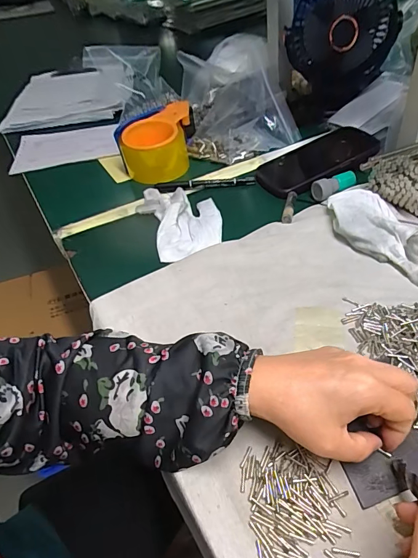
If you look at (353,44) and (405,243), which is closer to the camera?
(405,243)

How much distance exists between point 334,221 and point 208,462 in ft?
1.025

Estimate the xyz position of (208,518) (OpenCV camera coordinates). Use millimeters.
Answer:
(0, 164, 231)

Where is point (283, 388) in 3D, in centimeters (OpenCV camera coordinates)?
(4.9, 7.3, 23.2)

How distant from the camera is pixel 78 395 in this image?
10.78 inches

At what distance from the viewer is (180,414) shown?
25.4cm

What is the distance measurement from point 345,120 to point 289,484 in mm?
580

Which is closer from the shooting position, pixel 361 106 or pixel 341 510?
pixel 341 510

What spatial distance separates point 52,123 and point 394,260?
26.92 inches

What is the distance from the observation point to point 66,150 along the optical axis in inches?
28.91

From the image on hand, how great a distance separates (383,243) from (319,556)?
1.011 feet

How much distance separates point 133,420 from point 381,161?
1.317ft

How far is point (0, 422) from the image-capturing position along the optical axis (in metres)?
0.255

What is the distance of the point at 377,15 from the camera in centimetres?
59.5

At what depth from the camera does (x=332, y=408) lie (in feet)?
0.720

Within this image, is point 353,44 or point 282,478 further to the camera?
point 353,44

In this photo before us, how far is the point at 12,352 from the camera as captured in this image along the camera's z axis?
289 millimetres

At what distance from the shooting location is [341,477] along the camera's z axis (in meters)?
0.238

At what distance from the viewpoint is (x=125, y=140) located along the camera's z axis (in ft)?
1.928

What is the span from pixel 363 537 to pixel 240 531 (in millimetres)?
81

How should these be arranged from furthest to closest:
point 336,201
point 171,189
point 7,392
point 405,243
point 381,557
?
point 171,189 > point 336,201 > point 405,243 > point 7,392 > point 381,557

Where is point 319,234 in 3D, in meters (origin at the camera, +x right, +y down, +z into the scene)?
(0.134, -0.046, 0.447)

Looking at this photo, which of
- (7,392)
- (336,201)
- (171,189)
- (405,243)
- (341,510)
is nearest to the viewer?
(341,510)
